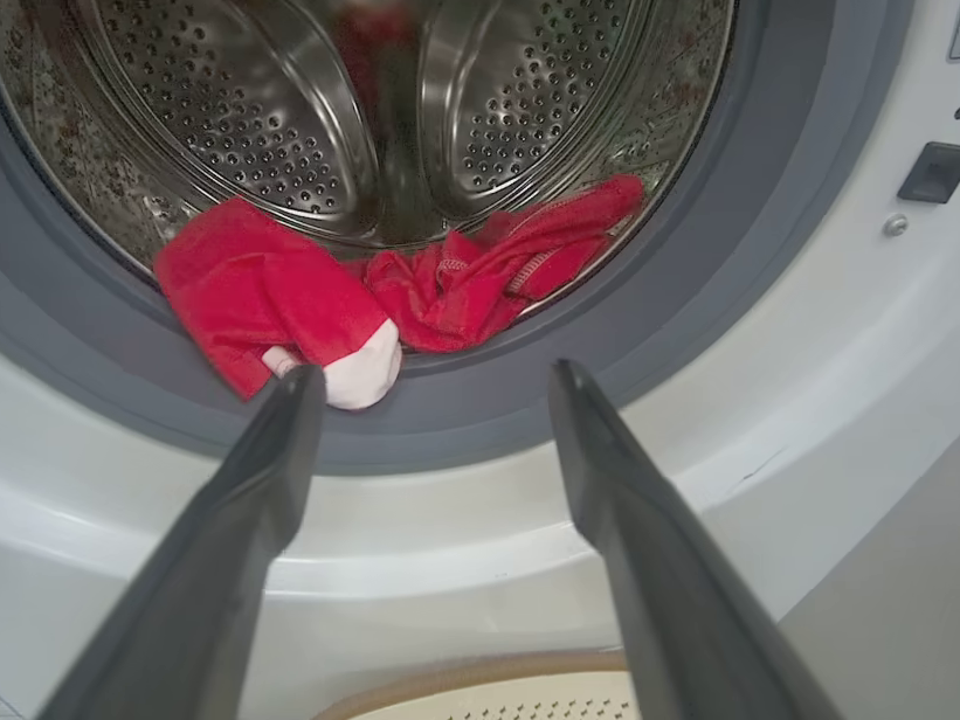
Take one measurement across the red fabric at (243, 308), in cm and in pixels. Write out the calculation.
Real size ≈ 7.6 cm
Edge pixels: (199, 346), (319, 247)
Size in the image = sqrt((319 - 199)^2 + (346 - 247)^2) = 156 px
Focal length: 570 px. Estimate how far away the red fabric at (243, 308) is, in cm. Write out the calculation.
Distance from the camera = focal length * real size / size in the image = 570 * 7.6 / 156 = 27.8 cm
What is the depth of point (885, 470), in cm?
28.6
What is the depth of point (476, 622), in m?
0.344
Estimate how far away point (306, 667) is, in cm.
36.2
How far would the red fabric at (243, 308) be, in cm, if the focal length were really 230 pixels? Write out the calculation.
Distance from the camera = focal length * real size / size in the image = 230 * 7.6 / 156 = 11.2 cm
